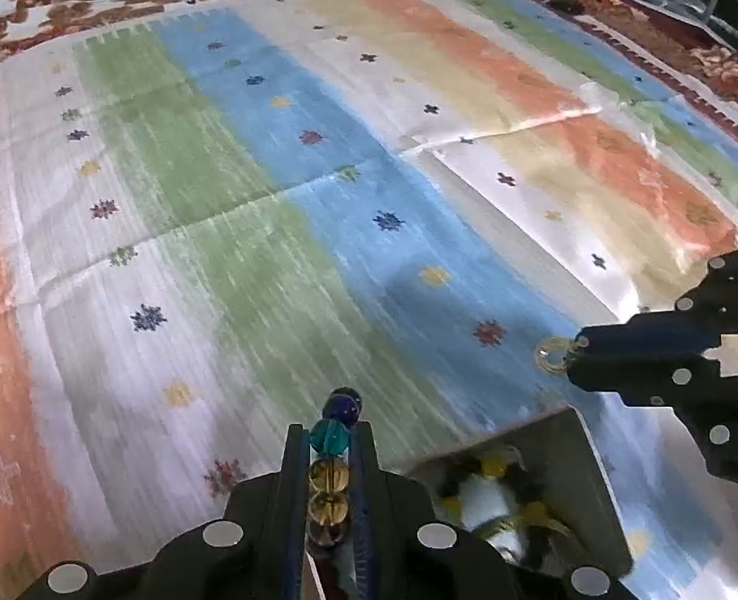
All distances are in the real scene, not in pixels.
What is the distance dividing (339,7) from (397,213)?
443 mm

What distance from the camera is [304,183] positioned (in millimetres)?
393

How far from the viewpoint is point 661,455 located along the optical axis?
28.7 cm

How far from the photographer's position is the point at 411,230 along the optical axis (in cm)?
37.9

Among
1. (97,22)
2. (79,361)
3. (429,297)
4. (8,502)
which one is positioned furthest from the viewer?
(97,22)

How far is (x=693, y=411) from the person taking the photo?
0.135 meters

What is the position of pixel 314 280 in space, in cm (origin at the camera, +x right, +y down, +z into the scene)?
(-3.7, -1.3, 34.0)

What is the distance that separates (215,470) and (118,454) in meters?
0.057

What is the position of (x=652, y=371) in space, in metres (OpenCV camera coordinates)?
(0.103, 0.025, 0.158)

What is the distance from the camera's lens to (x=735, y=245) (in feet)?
1.407

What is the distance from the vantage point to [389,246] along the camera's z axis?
1.203ft

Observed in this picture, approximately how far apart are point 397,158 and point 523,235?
12.9 centimetres

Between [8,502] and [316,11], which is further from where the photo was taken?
[316,11]

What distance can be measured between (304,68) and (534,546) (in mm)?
500

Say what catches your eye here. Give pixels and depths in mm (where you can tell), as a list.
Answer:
- striped pastel cloth (236, 189): 381 mm
- ring (553, 352)

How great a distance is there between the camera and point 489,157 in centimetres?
45.7

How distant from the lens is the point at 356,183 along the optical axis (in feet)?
1.320
